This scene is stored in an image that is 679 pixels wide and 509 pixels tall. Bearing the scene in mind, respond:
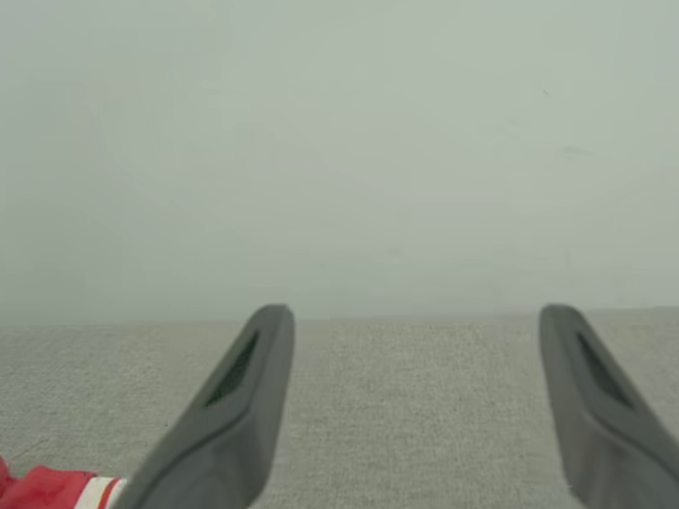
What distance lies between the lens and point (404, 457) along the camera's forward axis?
274 millimetres

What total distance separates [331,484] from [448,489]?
0.050m

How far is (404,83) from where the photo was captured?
527mm

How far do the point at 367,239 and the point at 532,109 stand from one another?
187 millimetres

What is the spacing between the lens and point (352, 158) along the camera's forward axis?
55.5 cm

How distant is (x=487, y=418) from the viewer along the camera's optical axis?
0.296 m

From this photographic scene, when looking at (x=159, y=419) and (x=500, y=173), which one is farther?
(x=500, y=173)

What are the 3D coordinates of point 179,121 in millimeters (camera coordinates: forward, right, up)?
(562, -138, 116)

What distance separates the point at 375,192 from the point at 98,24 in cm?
26.7

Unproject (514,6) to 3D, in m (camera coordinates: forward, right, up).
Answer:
(0.493, 0.141, 0.199)

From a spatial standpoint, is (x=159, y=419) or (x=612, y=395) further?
(x=159, y=419)

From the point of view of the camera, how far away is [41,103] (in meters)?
0.571

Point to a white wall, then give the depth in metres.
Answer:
(413, 67), 0.521 metres

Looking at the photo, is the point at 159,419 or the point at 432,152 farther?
the point at 432,152

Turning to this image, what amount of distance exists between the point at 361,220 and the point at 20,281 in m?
0.345

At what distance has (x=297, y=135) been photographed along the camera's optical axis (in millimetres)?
554

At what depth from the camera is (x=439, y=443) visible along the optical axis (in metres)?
0.282

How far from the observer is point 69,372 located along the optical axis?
379 millimetres
